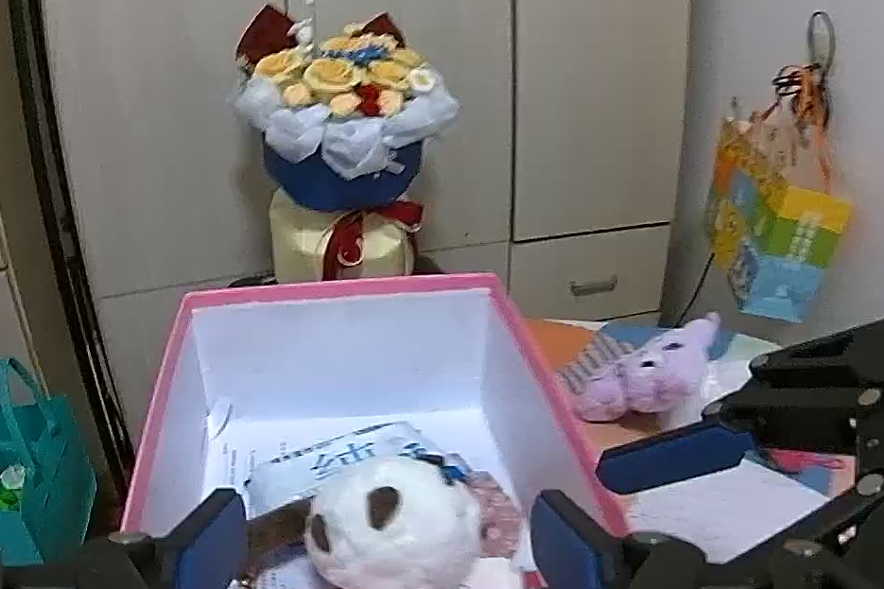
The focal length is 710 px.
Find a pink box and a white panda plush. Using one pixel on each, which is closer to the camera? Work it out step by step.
Pink box: pixel (282, 363), depth ≈ 48.5 cm
White panda plush: pixel (392, 529), depth ≈ 30.7 cm
Comparison: 30.7 < 48.5
Closer: white panda plush
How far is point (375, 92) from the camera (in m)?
0.79
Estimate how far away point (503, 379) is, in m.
0.45
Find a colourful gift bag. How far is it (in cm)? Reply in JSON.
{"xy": [61, 521], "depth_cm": 98.1}
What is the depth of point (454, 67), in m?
1.05
